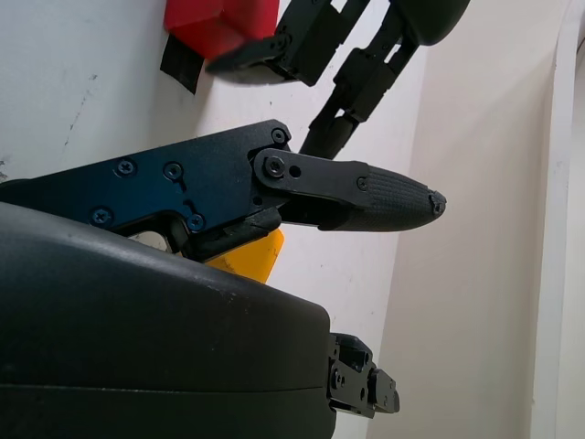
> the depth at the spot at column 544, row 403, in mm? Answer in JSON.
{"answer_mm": 601}
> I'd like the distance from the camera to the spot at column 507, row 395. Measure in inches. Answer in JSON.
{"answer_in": 26.4}
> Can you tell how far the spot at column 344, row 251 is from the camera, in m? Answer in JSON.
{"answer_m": 0.487}
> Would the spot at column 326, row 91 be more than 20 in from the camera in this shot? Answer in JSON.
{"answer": false}
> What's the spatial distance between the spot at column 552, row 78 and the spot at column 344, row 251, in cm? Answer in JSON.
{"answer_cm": 61.0}
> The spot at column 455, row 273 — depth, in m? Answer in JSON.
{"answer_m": 0.723}
